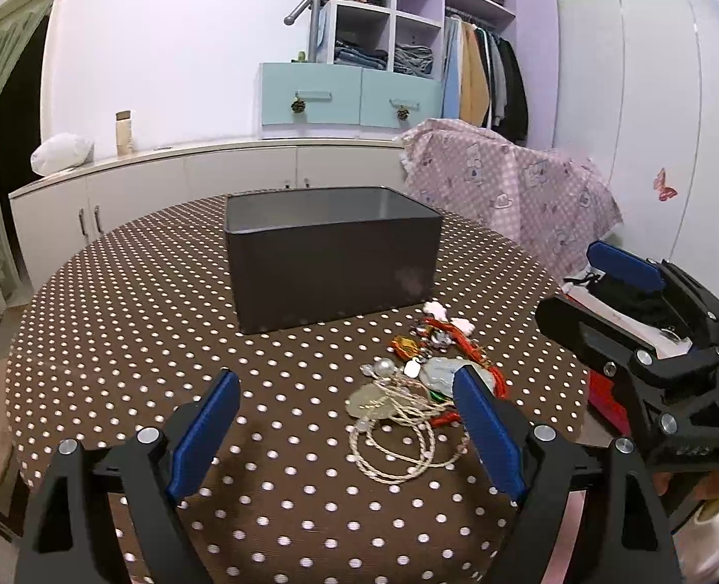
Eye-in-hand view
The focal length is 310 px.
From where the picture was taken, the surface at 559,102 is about 106.1 cm away.
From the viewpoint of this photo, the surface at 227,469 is 10.7 cm away.
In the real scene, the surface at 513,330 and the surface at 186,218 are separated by 41.1 cm, point to point.
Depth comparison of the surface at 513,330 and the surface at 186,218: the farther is the surface at 186,218.
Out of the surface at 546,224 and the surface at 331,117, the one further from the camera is the surface at 331,117.
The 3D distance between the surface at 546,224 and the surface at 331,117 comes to 83.5 cm.
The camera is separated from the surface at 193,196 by 88.5 cm.
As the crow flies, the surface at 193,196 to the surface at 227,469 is 99.5 cm.
